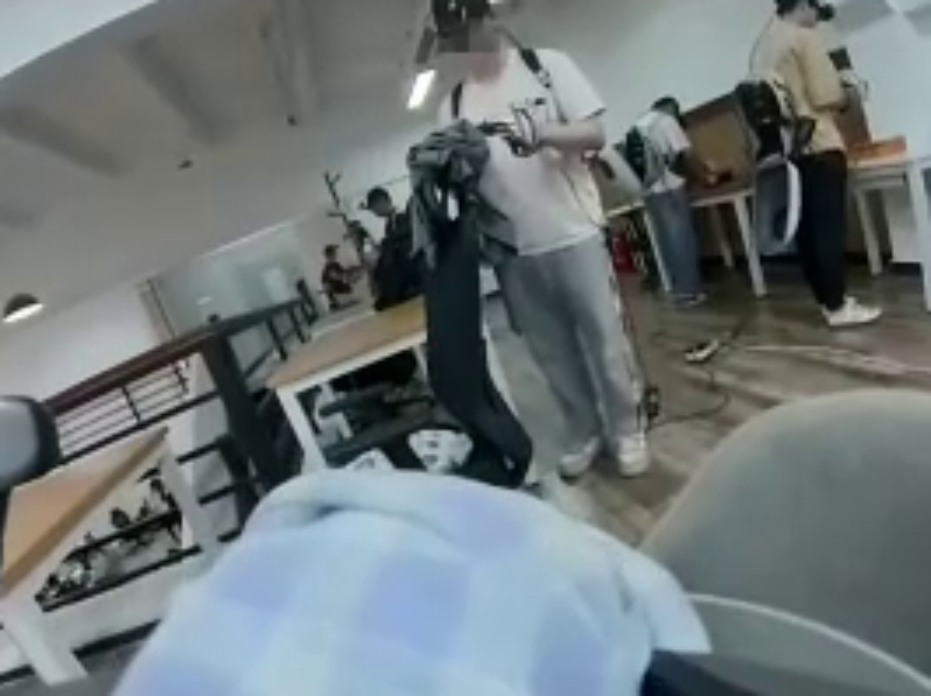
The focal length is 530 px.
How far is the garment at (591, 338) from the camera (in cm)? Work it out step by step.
Physical size ≈ 33.4 cm
Edges: (536, 357), (625, 327)
Apparent size = sqrt((625 - 536)^2 + (357 - 327)^2) = 94 px
Distance from the camera = focal length * physical size / apparent size = 530 * 33.4 / 94 = 188.3 cm
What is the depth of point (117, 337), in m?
6.062
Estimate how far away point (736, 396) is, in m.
2.045
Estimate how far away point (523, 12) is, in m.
4.570
